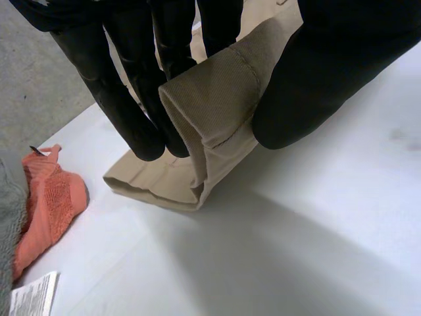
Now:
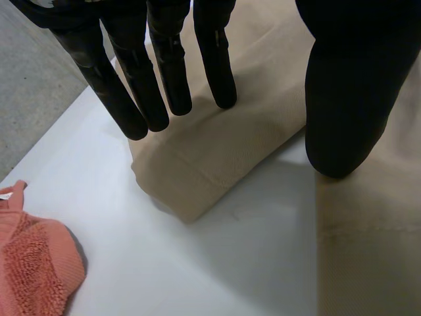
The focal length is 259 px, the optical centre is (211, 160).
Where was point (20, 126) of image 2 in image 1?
[65, 104]
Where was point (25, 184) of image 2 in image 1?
[60, 148]
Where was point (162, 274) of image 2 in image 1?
[127, 210]
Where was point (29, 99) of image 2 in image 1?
[76, 84]
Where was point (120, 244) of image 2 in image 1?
[110, 192]
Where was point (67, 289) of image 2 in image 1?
[75, 211]
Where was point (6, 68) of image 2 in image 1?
[65, 59]
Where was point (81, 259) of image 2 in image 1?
[86, 197]
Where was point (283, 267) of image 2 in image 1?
[182, 212]
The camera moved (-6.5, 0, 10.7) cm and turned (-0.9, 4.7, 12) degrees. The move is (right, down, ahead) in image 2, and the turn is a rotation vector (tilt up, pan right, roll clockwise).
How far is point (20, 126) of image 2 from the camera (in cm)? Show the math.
In image 1: (65, 104)
Lens distortion: small
Without the rotation = (65, 104) rotated by (0.9, -4.7, -12) degrees = (26, 132)
Shift in x = 26 − 20 = 6 px, too small to triangulate
Estimated depth ≈ 49.0 cm
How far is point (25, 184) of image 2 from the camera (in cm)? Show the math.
In image 1: (60, 148)
Lens distortion: small
Without the rotation = (60, 148) rotated by (0.9, -4.7, -12) degrees = (31, 179)
Shift in x = 31 − 25 = 6 px, too small to triangulate
Estimated depth ≈ 37.5 cm
